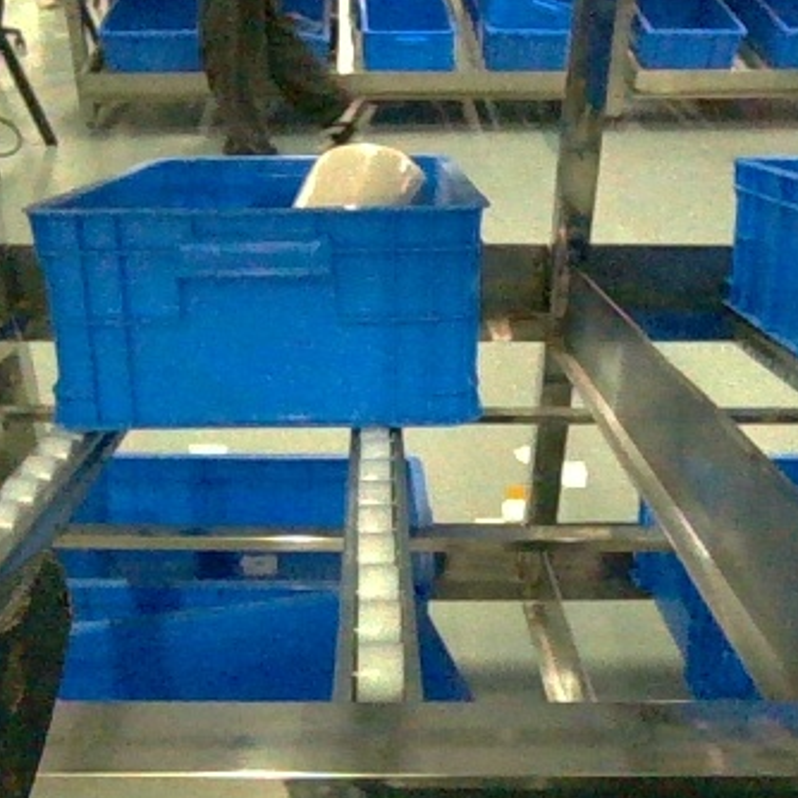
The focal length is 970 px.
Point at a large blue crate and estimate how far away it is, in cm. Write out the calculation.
Pixel: (213, 304)
Endpoints: (52, 295), (480, 289)
Size in pixels = √((480 - 52)² + (295 - 289)²) = 428 px
Actual size ≈ 29.8 cm
Distance = focal length × actual size / size in pixels = 970 × 29.8 / 428 = 67.5 cm
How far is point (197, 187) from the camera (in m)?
1.029
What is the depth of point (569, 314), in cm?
104.2
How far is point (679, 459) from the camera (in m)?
0.695
